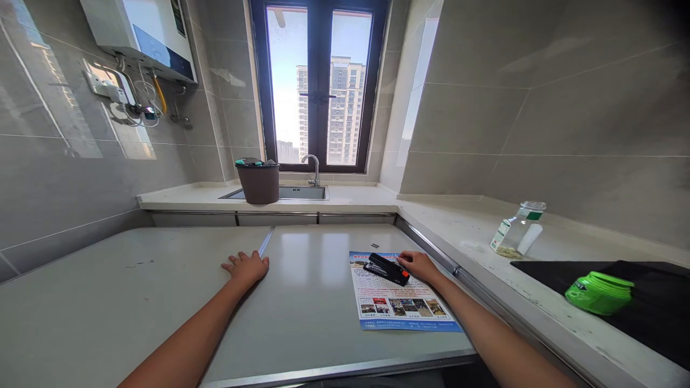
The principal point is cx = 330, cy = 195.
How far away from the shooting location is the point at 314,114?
123.3cm

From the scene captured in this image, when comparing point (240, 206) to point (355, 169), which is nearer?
point (240, 206)

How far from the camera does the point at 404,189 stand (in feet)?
3.21

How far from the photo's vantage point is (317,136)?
129.1 cm

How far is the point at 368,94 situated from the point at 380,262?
136.8 cm

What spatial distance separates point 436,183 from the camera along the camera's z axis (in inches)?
39.20

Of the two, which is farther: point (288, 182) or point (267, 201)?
point (288, 182)

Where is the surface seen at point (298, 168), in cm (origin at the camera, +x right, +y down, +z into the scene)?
(-26.6, -29.1, 137.7)

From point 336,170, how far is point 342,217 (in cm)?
67.8

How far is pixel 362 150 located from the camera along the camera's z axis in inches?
54.30

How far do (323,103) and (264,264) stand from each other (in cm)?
131.8

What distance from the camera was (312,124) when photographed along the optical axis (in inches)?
50.36

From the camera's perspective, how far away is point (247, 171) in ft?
2.60

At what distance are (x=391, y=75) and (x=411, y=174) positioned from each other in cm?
85.0

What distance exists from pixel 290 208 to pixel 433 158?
34.12 inches

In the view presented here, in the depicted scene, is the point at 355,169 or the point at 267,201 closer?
the point at 267,201

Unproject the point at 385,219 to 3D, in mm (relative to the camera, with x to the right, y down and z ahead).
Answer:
(310, 188, 953)

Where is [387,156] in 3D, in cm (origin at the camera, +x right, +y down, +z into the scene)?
(43.9, -39.7, 130.3)

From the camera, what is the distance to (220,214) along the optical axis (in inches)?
35.22

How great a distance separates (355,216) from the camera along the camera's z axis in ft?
3.16

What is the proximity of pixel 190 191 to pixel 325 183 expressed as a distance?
2.942ft
